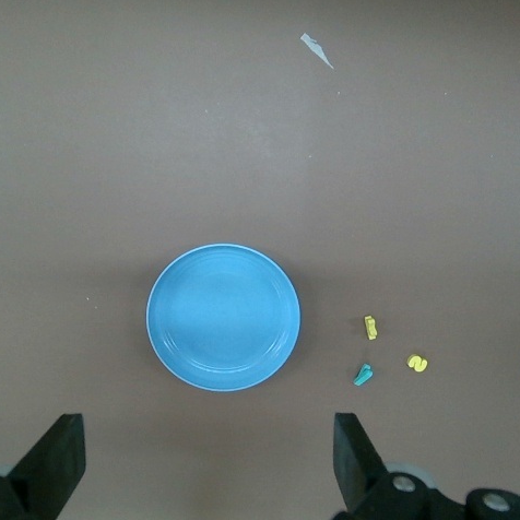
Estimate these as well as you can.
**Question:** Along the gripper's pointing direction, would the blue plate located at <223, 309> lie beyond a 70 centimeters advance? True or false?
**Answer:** False

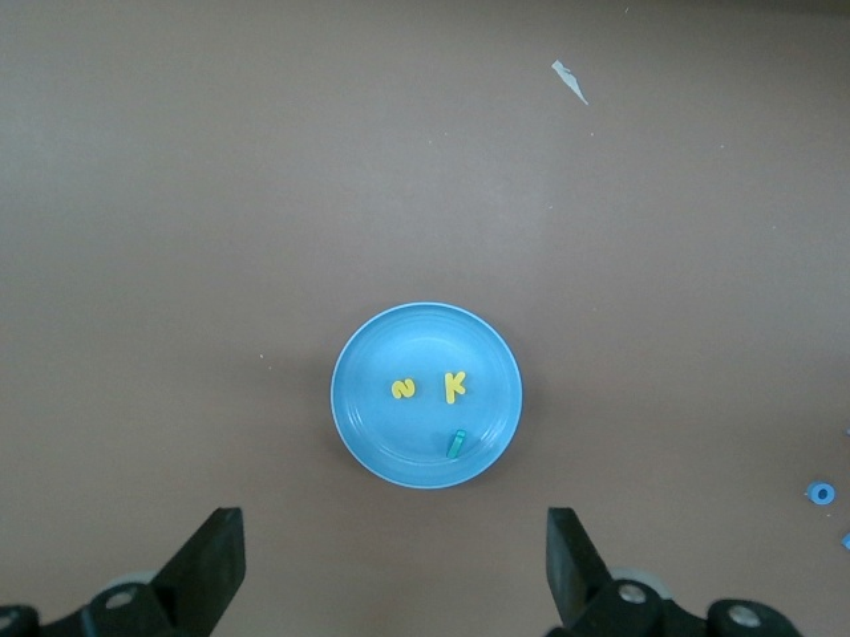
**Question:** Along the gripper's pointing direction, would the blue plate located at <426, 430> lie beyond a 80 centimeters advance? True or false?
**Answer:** False

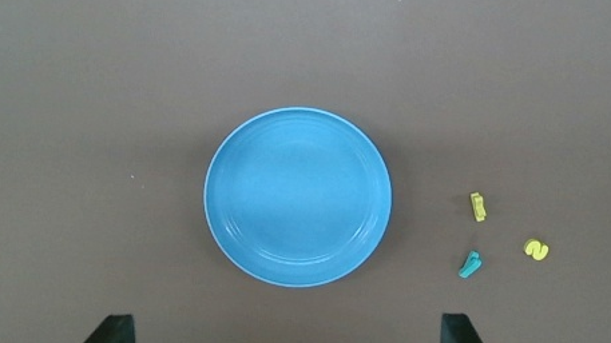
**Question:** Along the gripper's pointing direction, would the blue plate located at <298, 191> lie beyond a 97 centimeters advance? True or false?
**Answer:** False

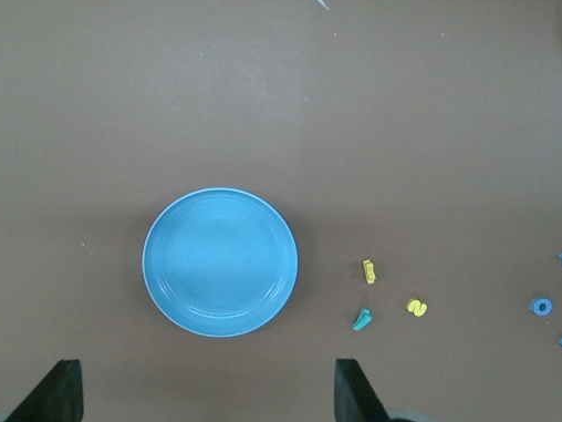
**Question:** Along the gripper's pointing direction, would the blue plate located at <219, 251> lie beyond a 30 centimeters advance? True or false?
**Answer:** True

